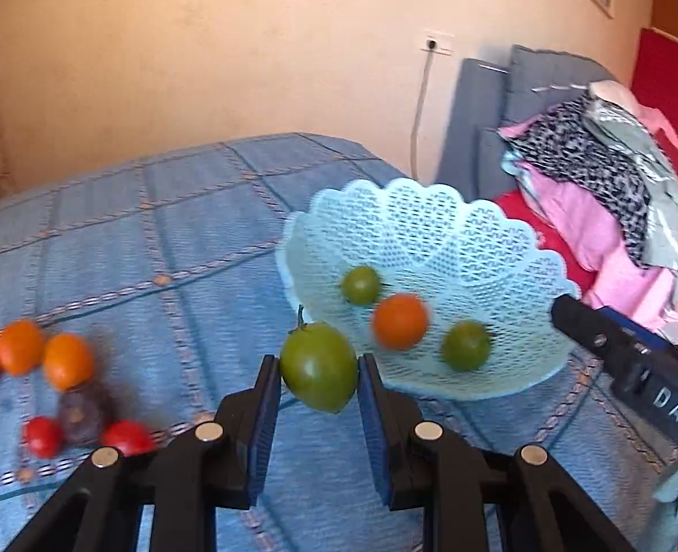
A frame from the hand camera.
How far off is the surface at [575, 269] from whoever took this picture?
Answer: It's about 106.8 centimeters away.
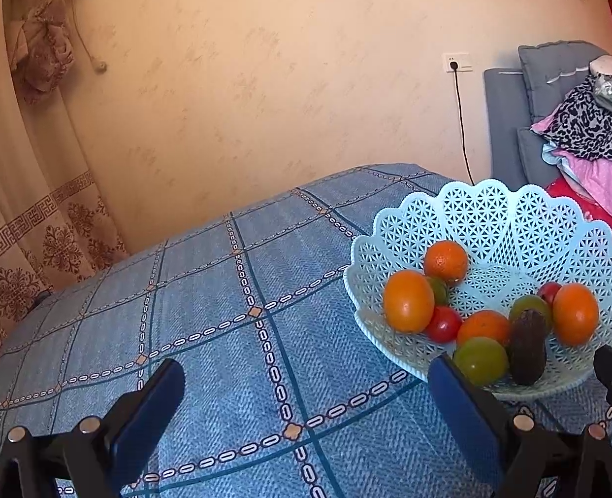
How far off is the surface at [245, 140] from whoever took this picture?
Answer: It's about 100.1 centimeters away.
